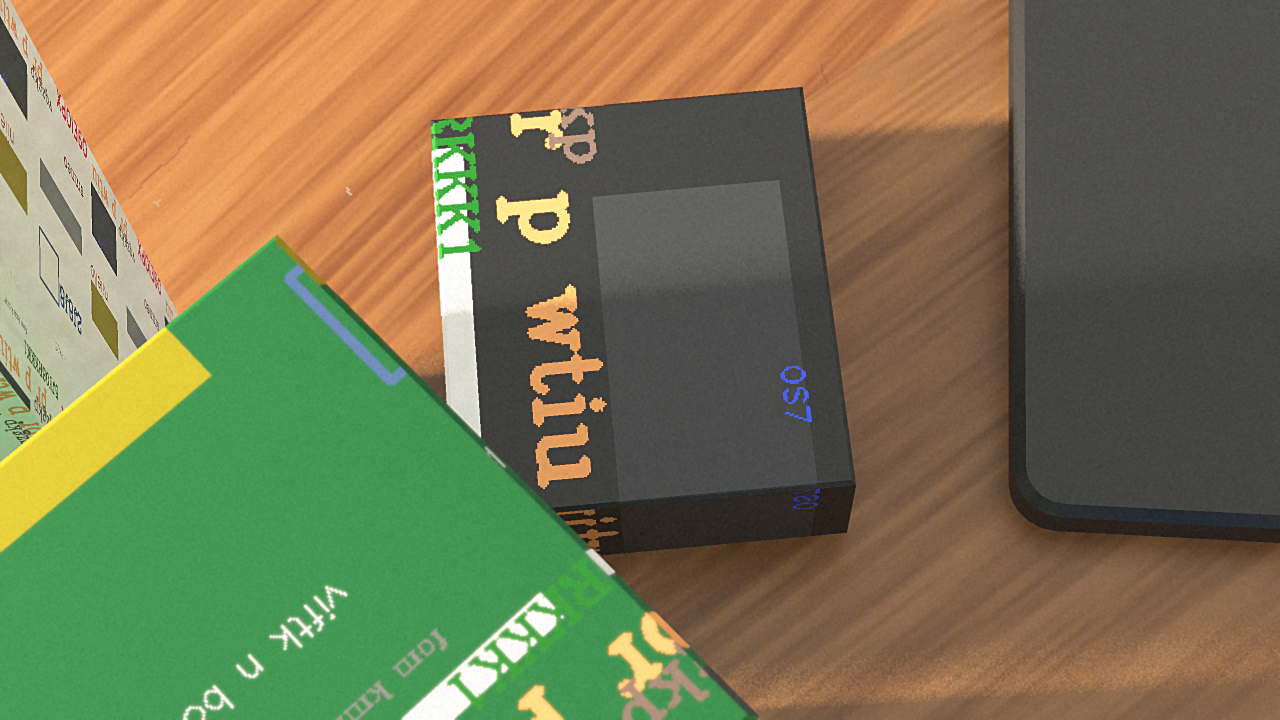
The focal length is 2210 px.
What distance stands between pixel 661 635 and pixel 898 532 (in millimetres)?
226

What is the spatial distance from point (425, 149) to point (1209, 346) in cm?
16.2

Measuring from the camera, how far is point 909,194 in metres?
0.449

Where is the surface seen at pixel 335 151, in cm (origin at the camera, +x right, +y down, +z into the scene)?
(-6.3, -4.3, 45.7)

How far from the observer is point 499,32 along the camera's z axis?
467mm

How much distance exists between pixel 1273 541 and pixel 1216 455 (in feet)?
0.066

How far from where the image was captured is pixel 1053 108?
0.443m

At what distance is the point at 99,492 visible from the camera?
20.8 centimetres

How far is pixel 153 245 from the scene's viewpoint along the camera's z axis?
0.450 meters

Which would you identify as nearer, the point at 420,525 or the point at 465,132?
the point at 420,525

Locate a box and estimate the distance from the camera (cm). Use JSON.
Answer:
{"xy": [647, 316], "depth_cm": 40.9}

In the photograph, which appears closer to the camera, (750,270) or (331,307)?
(331,307)

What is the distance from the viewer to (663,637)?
20.1 centimetres

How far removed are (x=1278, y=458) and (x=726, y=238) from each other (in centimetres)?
11.1

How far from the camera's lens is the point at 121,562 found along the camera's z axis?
0.673 feet

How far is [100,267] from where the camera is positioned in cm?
33.9

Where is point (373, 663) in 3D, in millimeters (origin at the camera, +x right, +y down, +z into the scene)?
(-24, 28, 201)

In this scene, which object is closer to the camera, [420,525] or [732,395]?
[420,525]
